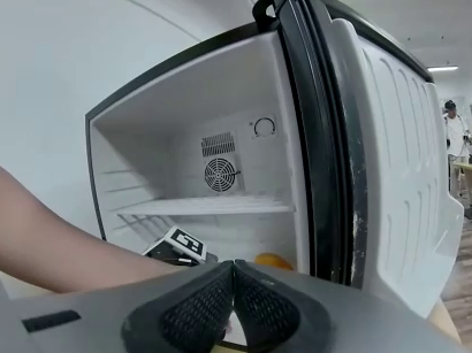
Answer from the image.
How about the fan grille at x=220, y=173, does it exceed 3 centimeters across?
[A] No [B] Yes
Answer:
B
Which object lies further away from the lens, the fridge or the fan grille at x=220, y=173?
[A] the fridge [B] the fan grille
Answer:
B
